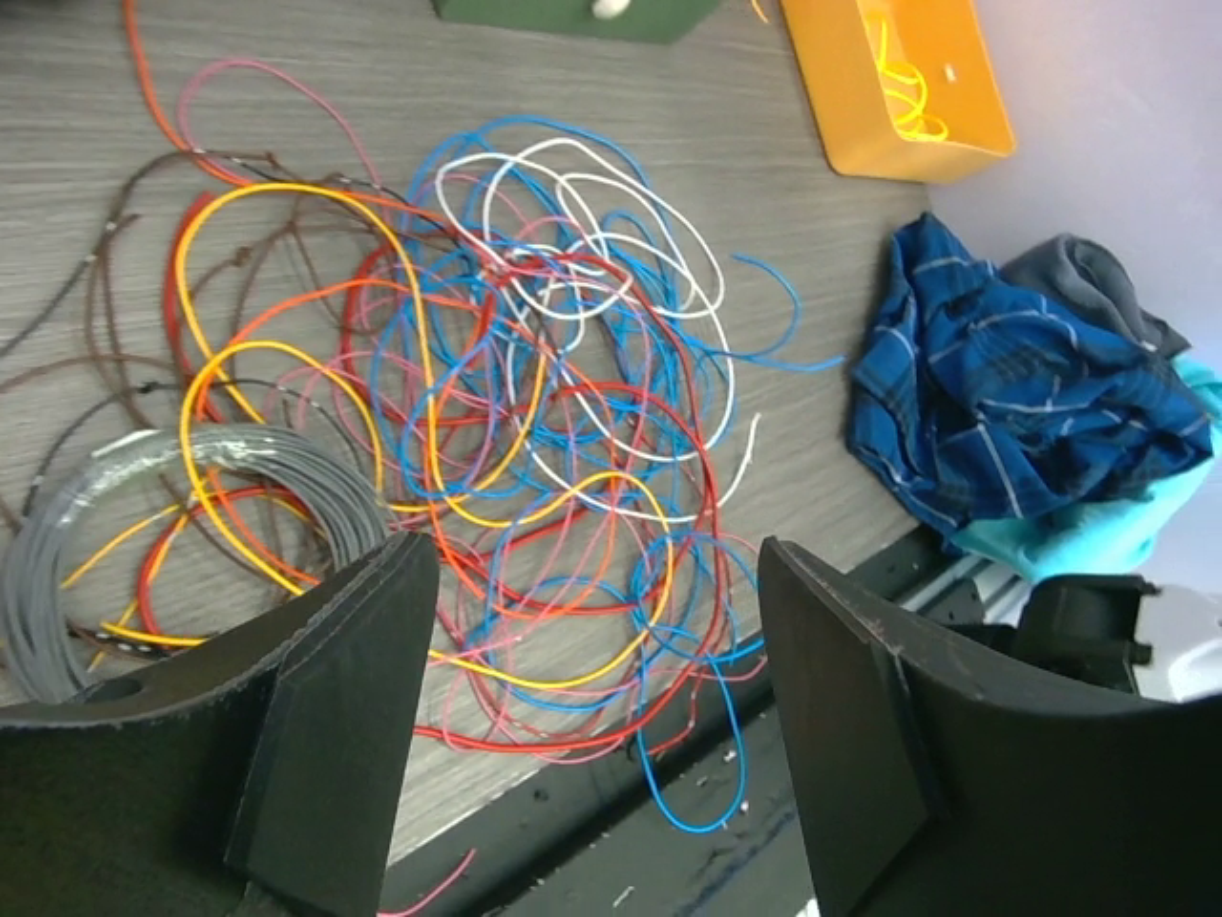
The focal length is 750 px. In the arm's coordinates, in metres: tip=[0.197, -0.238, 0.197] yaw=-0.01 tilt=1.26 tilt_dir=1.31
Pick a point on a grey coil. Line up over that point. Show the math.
Grey coil: pixel (44, 663)
Spot straight below the gripper: (313, 620)
Offset right in the image: about -0.081 m
Offset up in the image: about -0.018 m
Image right, in the arm's axes = (cos(yaw), sin(yaw)) = (cos(-0.01), sin(-0.01)) = (1.000, -0.010)
Image up, in the arm's axes = (-sin(yaw), cos(yaw)) = (0.010, 1.000)
Move = offset right * image right + offset up * image up = -0.081 * (1.000, -0.010) + (-0.018) * (0.010, 1.000) = (-0.081, -0.017) m
Goal = tip + move = (0.197, -0.238) + (-0.081, -0.017) = (0.116, -0.255) m
Length of the move = sqrt((-0.081)^2 + (-0.017)^2) = 0.083 m
Lined up before moving (within 0.02 m)? 0.083 >= 0.02, so no
